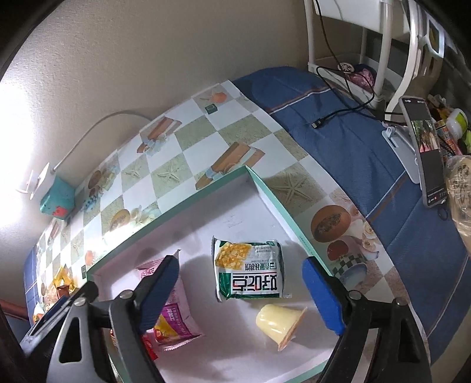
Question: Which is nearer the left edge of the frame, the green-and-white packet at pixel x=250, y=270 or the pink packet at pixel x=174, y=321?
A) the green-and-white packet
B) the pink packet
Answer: B) the pink packet

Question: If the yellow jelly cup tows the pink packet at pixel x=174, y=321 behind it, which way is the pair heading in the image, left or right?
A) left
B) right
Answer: B) right

